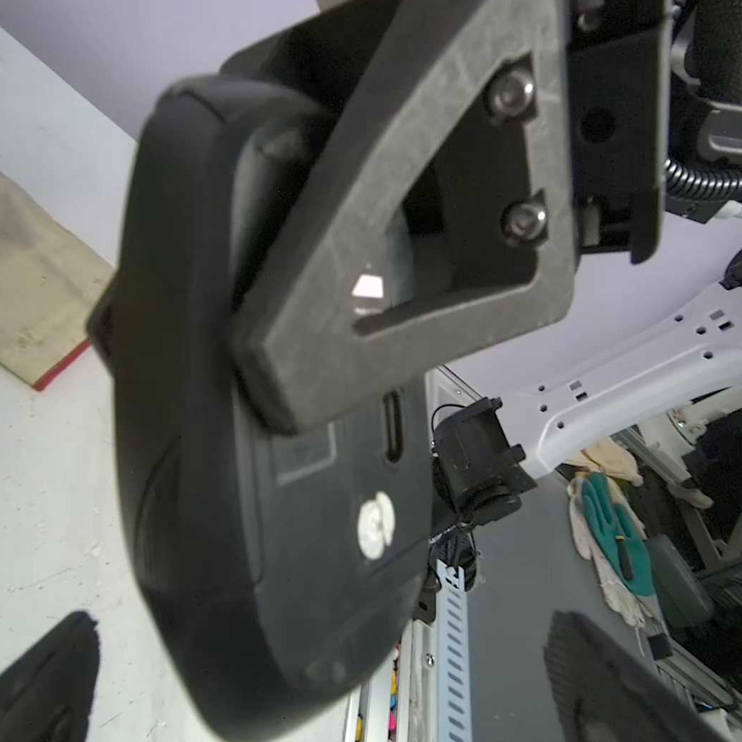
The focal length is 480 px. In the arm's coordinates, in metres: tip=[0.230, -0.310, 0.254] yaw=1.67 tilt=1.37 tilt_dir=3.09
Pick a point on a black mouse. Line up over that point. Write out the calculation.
Black mouse: at (252, 465)
Spot straight below the gripper: (333, 639)
Error right in the image ≈ -0.039 m
Error up in the image ≈ -0.002 m
Image right, in the arm's axes = (cos(yaw), sin(yaw)) = (cos(1.67), sin(1.67)) = (-0.099, 0.995)
Image up, in the arm's axes = (-sin(yaw), cos(yaw)) = (-0.995, -0.099)
Move = error right * image right + error up * image up = -0.039 * (-0.099, 0.995) + (-0.002) * (-0.995, -0.099) = (0.006, -0.039) m
New position = tip + move = (0.230, -0.310) + (0.006, -0.039) = (0.236, -0.349) m
Distance to move = sqrt(0.006^2 + (-0.039)^2) = 0.039 m
Lined up already (within 0.02 m)? 0.039 >= 0.02, so no
